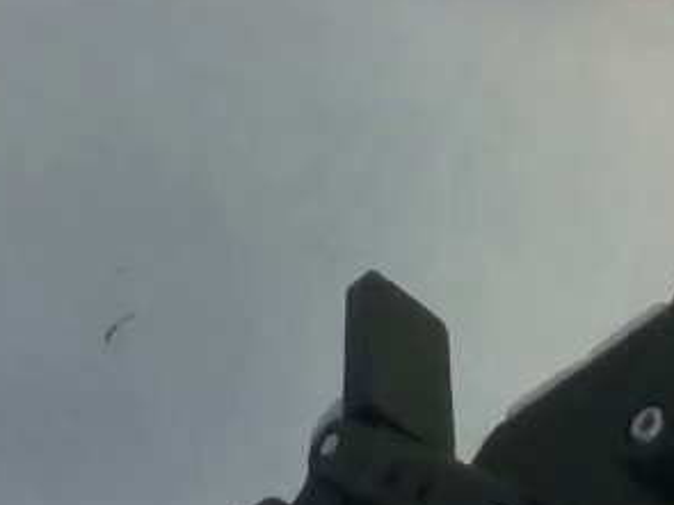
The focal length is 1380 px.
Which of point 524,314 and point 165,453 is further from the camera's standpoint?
point 165,453

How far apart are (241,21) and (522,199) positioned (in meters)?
0.10

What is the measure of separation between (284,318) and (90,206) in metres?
0.07

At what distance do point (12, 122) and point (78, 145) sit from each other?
2.0cm

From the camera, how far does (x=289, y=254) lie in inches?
17.79

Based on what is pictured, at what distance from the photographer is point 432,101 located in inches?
16.37

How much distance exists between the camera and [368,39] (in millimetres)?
403

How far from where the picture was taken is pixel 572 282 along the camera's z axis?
0.46 metres

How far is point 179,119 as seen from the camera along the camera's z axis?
420mm

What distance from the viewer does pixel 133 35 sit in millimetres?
403

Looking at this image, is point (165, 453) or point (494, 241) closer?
point (494, 241)

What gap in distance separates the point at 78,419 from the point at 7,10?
0.527 ft

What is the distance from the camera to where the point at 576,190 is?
435 mm

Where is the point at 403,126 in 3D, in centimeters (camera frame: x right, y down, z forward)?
(2.0, -3.8, 42.2)

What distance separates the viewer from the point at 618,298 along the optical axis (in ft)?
1.52

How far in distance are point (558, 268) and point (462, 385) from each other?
60 mm

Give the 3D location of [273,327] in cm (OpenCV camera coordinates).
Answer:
(-2.2, 2.6, 47.1)

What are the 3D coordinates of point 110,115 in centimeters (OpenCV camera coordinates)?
(-6.7, -4.0, 41.9)

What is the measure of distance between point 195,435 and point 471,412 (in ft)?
0.33

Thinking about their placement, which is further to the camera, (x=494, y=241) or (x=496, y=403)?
(x=496, y=403)

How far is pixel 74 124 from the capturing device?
421 millimetres
